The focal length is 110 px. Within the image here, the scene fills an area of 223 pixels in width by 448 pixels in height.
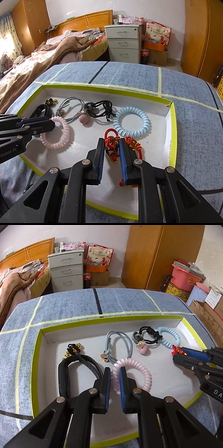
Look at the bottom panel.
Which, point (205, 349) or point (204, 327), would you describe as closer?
point (205, 349)

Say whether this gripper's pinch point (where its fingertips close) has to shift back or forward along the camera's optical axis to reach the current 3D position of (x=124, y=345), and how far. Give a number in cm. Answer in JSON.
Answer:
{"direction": "forward", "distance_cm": 3.5}

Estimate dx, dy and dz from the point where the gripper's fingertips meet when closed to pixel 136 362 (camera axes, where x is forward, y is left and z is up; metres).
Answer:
(0.010, -0.030, 0.007)

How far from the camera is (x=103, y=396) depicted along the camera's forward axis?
0.073 metres

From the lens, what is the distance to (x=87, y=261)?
112.8cm

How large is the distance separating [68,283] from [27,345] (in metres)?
1.180

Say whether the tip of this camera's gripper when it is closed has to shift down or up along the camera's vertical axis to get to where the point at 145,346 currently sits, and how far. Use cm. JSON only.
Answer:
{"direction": "up", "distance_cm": 2.9}

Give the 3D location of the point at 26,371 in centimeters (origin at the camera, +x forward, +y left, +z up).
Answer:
(11.3, 12.8, -5.0)

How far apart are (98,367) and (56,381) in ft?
0.197

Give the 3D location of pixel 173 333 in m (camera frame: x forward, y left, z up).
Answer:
(0.189, -0.127, 0.007)

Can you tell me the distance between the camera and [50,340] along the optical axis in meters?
0.147

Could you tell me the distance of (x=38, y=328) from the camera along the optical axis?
167 millimetres

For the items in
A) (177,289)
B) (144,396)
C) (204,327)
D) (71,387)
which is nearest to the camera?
(144,396)

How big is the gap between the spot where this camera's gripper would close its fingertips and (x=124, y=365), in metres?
0.019

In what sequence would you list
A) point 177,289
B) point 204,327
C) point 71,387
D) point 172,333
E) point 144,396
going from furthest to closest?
point 177,289
point 204,327
point 172,333
point 71,387
point 144,396

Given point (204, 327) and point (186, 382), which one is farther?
point (204, 327)

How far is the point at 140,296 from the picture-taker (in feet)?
0.910

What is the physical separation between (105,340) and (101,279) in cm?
145.4

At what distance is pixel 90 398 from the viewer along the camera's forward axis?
2.65 inches

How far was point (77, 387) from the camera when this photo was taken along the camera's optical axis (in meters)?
0.114

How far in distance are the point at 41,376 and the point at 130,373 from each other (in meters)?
0.118

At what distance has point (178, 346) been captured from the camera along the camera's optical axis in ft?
0.557

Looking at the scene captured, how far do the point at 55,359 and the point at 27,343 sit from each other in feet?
0.237

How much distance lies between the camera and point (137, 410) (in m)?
0.062

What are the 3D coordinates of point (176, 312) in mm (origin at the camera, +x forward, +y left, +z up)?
(261, -189, 72)

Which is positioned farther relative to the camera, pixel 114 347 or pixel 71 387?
pixel 114 347

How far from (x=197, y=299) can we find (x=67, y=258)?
131.6 cm
